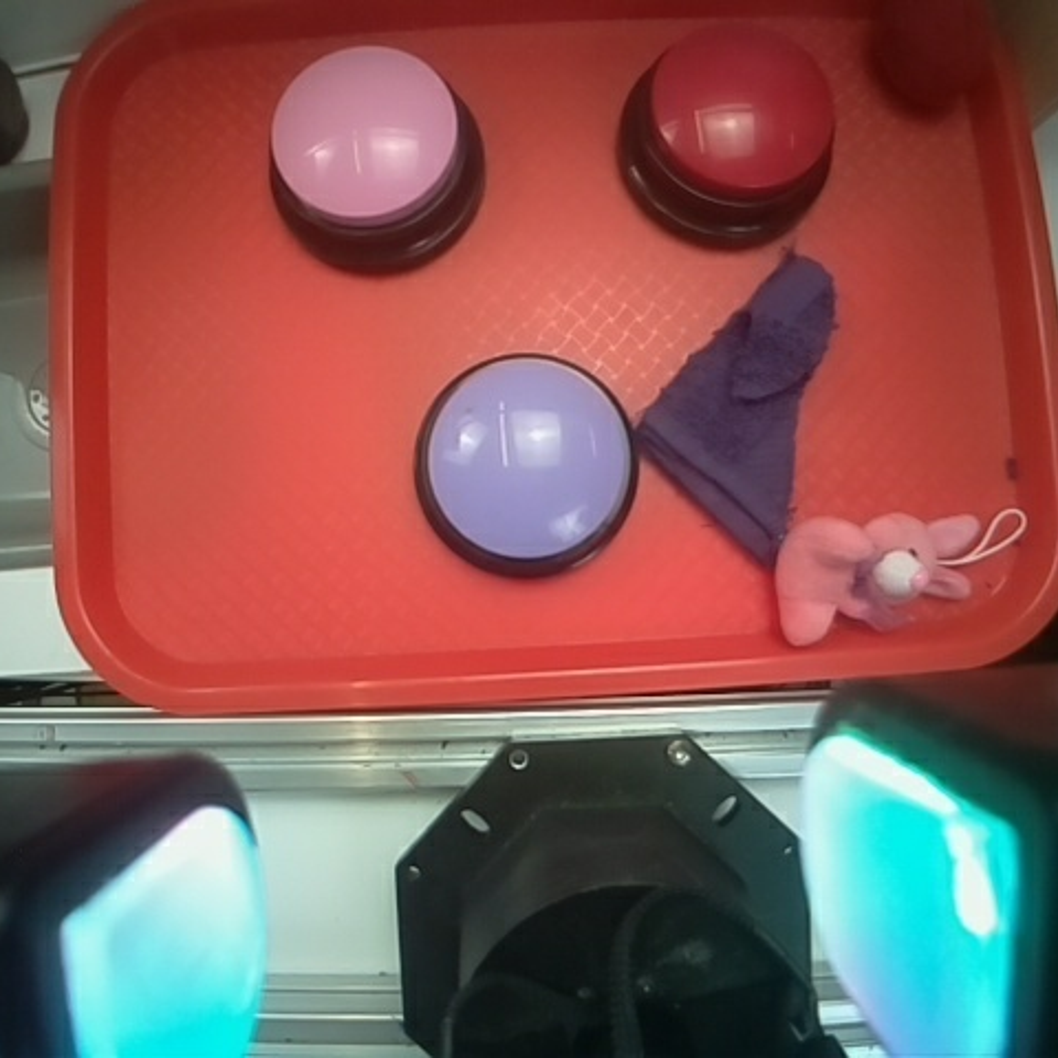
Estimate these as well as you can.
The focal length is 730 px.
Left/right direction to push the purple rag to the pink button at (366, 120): left.
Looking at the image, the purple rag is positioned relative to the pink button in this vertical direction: down.
